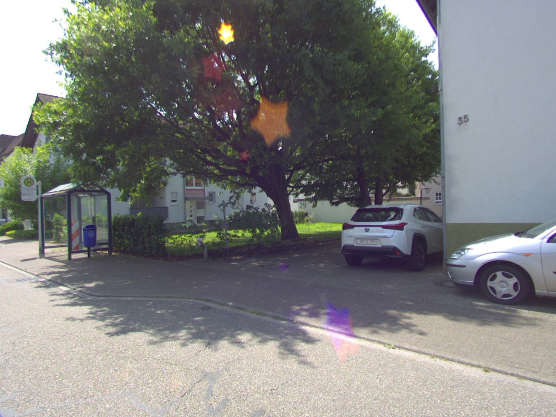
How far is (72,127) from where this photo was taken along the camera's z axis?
1094 cm

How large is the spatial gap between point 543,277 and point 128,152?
375 inches

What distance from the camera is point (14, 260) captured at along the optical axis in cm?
1266

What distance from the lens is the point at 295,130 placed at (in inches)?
502

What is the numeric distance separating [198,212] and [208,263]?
69.6 ft

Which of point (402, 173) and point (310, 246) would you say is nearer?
point (310, 246)

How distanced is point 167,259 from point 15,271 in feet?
14.1

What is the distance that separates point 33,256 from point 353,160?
1478cm

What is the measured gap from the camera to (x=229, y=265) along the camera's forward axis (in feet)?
32.6

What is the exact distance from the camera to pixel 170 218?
1125 inches

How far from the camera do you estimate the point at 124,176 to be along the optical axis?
1410cm

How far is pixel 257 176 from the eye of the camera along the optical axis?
14571 mm

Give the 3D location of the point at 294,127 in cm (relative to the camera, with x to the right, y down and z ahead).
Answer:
(53, -247, 1169)

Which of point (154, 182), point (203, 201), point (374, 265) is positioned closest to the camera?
point (374, 265)

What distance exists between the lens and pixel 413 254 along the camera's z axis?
26.1 feet

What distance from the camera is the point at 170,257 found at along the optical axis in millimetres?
11222

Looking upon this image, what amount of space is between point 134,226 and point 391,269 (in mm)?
8739

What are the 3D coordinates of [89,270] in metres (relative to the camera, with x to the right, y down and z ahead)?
(-5.06, 1.62, 9.70)

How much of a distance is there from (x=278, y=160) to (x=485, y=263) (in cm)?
850

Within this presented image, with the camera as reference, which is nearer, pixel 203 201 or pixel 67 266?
pixel 67 266

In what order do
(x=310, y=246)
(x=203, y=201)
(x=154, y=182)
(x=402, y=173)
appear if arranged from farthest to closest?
1. (x=203, y=201)
2. (x=402, y=173)
3. (x=154, y=182)
4. (x=310, y=246)

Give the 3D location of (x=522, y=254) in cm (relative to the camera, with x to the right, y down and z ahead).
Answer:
(335, 61, 524)

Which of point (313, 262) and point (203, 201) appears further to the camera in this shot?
point (203, 201)
